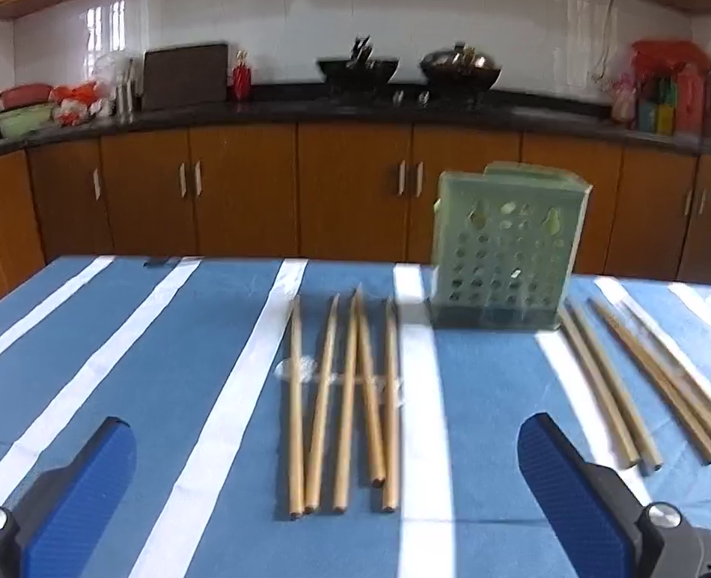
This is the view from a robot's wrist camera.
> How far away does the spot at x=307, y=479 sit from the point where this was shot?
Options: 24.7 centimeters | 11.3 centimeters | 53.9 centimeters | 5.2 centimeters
24.7 centimeters
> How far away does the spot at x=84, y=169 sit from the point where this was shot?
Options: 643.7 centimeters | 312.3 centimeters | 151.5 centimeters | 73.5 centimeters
151.5 centimeters
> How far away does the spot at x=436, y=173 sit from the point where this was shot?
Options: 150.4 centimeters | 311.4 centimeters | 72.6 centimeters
150.4 centimeters
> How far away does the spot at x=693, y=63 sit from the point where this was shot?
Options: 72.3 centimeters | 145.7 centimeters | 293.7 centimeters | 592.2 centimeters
145.7 centimeters
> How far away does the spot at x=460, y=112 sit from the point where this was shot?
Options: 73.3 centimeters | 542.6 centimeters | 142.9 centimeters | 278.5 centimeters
142.9 centimeters
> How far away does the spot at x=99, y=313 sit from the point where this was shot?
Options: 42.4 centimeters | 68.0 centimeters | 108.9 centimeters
42.4 centimeters
